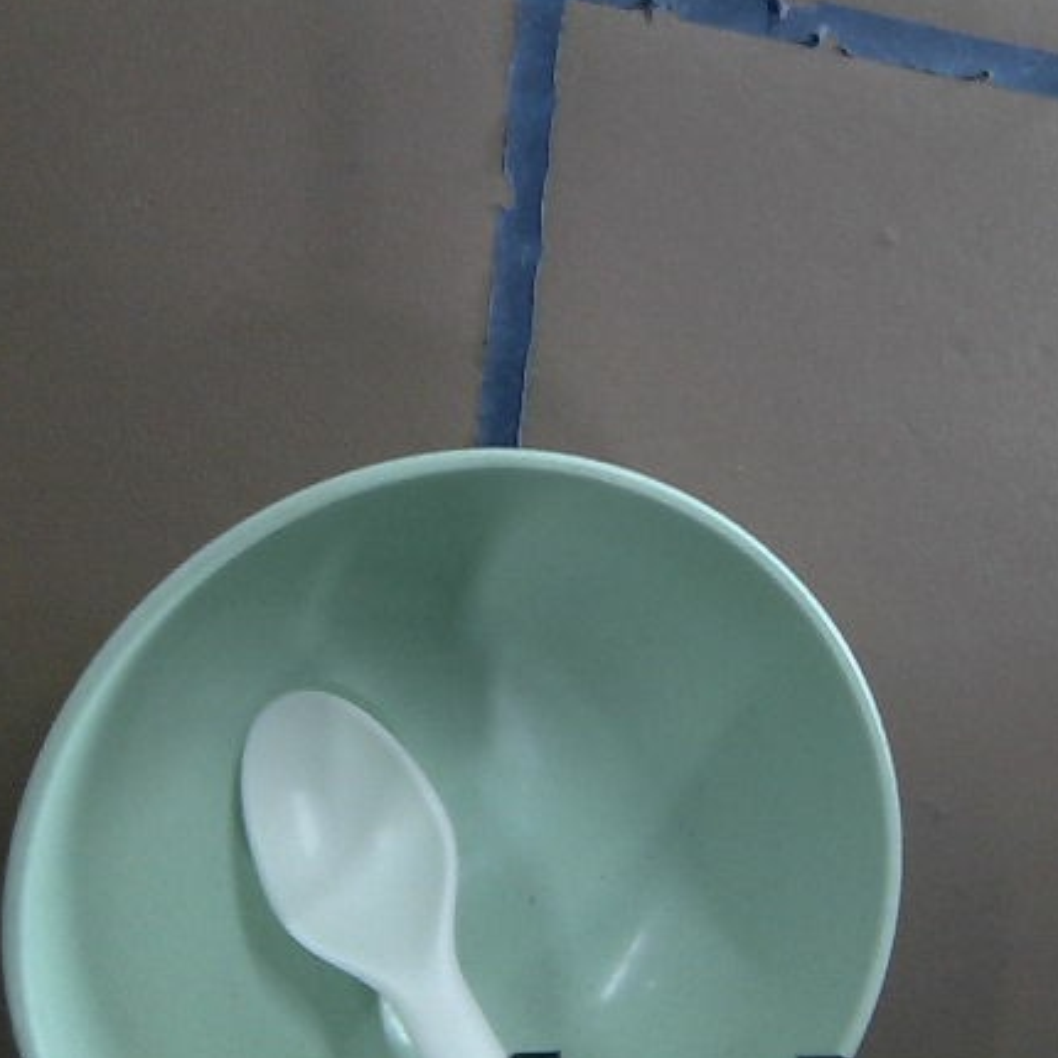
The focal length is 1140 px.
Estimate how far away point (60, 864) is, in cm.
16.1
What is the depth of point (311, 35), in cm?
21.0
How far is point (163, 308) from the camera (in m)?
0.205
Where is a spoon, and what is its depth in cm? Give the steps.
Pixel: (345, 820)
Edge pixels: (281, 920), (455, 876)
Size in the image = sqrt((455 - 281)^2 + (920 - 876)^2) = 179 px
Physical size ≈ 3.1 cm
Depth = focal length * physical size / size in the image = 1140 * 3.1 / 179 = 19.7 cm
